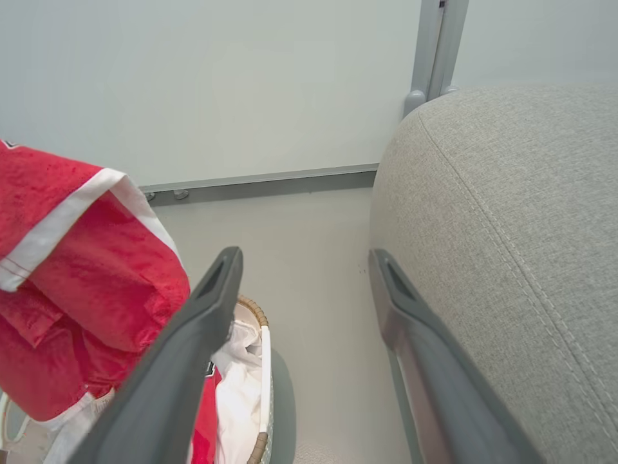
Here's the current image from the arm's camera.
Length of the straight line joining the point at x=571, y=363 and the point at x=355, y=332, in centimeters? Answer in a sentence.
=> From the point at x=571, y=363 to the point at x=355, y=332 it is 37.3 centimeters.
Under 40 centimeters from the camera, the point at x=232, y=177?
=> Nope
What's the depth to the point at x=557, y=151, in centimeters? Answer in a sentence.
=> The distance from the camera to the point at x=557, y=151 is 25.0 centimeters.
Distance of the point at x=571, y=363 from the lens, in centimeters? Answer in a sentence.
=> Along the camera's viewing axis, the point at x=571, y=363 is 16.8 centimeters out.
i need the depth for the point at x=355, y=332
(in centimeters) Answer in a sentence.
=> Looking through the camera, the point at x=355, y=332 is about 52.2 centimeters away.
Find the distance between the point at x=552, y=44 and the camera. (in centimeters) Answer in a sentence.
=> The camera sees the point at x=552, y=44 at a depth of 57.5 centimeters.
